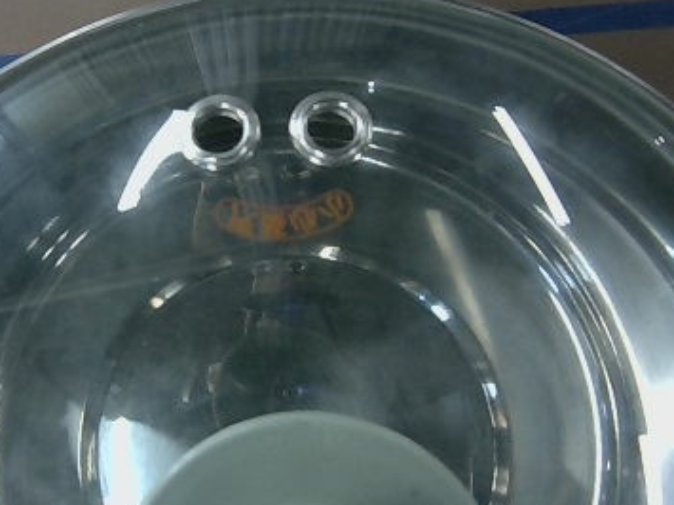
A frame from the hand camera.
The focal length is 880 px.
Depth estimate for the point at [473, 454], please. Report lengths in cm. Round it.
27 cm
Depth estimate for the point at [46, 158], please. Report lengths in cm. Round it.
22 cm
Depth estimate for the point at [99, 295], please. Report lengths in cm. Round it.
25 cm
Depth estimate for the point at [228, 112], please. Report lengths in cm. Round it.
23 cm
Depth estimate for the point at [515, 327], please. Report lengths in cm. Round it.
26 cm
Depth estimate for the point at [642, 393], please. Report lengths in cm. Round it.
25 cm
